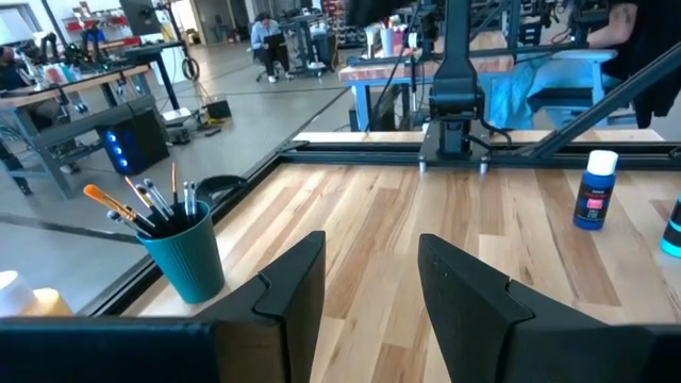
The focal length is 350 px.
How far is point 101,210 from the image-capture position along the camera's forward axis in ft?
8.562

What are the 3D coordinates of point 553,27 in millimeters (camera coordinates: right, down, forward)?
(1242, -983, 2006)

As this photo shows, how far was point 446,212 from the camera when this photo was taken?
0.520 meters

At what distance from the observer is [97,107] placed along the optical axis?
3341 mm

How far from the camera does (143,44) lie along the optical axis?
349.1cm

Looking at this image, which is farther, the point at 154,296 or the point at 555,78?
the point at 555,78

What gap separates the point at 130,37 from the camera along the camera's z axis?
11.522 ft

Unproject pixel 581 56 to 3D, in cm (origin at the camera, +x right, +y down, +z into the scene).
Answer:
(103.9, -59.8, 148.4)

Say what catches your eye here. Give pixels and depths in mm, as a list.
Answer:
- blue bottle (594, 190): 414 mm

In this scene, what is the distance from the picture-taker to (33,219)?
2.610 meters

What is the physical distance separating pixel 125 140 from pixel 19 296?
3.281 m

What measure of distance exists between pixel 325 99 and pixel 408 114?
1979mm

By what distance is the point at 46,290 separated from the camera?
25.7 cm

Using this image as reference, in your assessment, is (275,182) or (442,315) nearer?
(442,315)

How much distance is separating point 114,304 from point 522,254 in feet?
1.635

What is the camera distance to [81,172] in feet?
10.944

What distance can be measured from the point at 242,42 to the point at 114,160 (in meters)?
3.297

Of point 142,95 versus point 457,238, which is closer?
point 457,238
